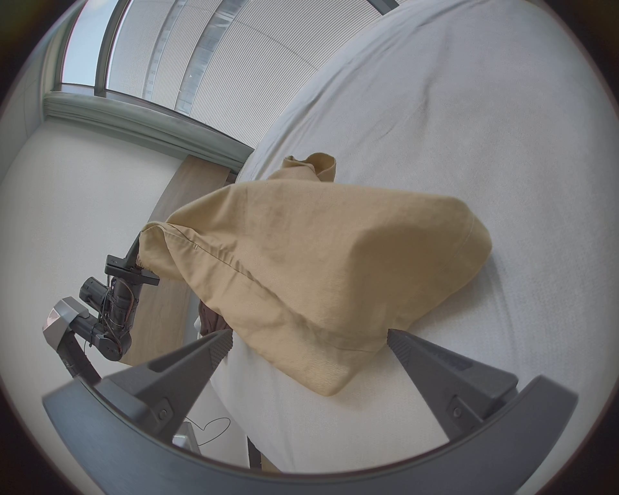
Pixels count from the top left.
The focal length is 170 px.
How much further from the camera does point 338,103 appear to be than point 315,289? 193 millimeters
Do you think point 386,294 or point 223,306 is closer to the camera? Point 386,294
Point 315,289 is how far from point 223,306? 118 millimeters
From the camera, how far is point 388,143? 161 millimeters
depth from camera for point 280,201 125 millimeters
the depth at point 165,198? 889 millimeters
